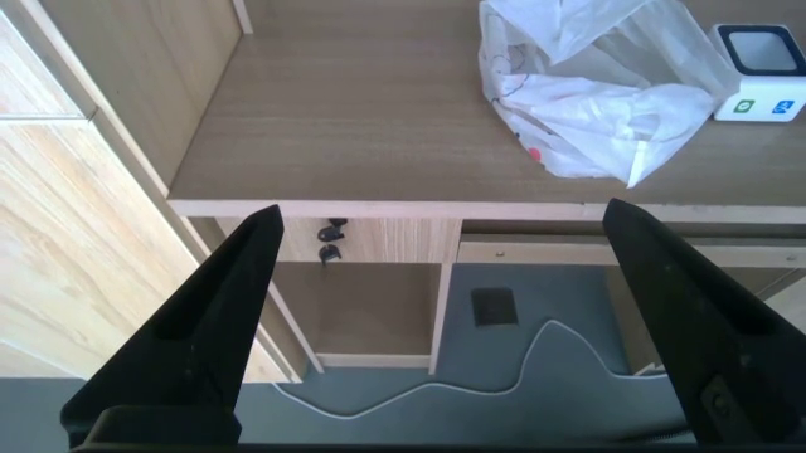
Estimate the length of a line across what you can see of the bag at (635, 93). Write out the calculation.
Physical size ≈ 26.7 cm
Opposite edges: (485, 93), (733, 93)
Apparent size = 733 - 485 = 248 px
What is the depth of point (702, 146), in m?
0.474
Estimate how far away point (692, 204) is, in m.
0.424
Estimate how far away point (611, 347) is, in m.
1.061
